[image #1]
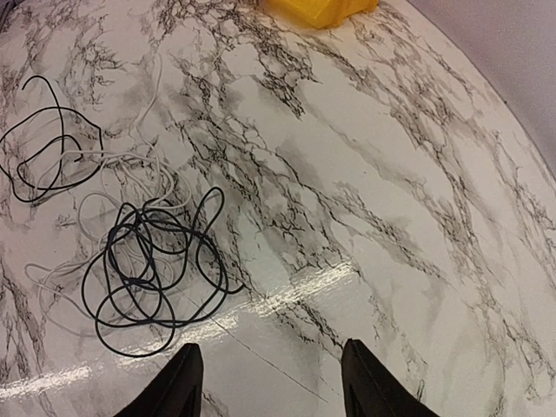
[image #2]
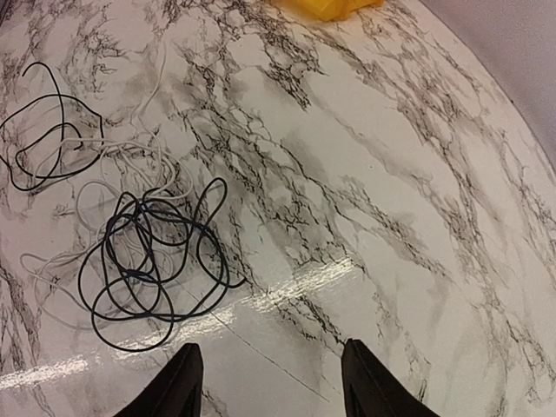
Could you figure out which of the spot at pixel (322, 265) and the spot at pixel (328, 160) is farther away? My answer is the spot at pixel (328, 160).
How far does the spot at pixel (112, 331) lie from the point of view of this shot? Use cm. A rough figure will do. 18 cm or so.
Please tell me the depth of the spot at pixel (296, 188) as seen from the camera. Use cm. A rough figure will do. 24 cm from the camera.
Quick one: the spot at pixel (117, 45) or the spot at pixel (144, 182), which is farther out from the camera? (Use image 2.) The spot at pixel (117, 45) is further.
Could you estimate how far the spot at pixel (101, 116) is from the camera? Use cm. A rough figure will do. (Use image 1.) 26 cm or so.
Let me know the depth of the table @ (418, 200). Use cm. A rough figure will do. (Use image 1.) Roughly 25 cm from the viewpoint.
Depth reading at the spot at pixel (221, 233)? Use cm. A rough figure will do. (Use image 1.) 23 cm, roughly.
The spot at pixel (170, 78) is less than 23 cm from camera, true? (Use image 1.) Nope
